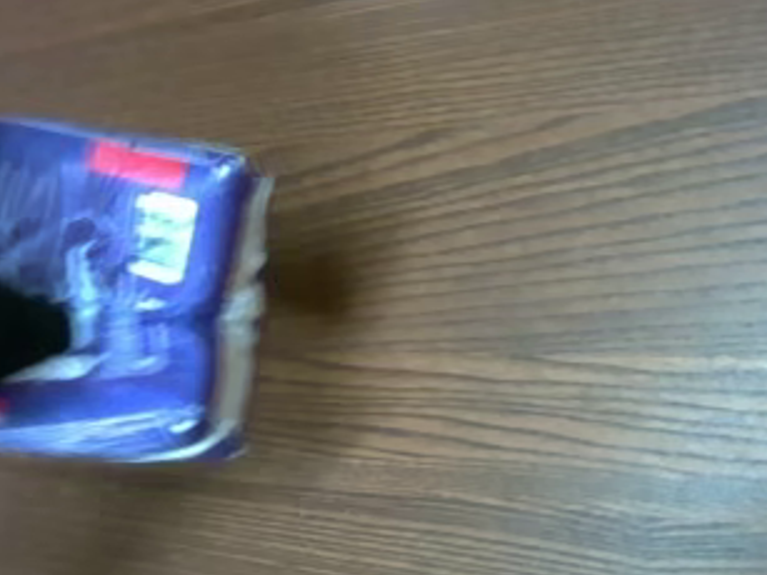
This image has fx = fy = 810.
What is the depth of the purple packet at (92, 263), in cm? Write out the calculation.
Physical size ≈ 12.9 cm
Edge pixels: (74, 454), (106, 133)
Size in pixels = √((106 - 74)² + (454 - 133)²) = 323 px
Distance from the camera = focal length · physical size / size in pixels = 810 · 12.9 / 323 = 32.3 cm
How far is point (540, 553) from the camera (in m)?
0.39
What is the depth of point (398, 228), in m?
0.43
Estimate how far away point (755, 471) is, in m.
0.35
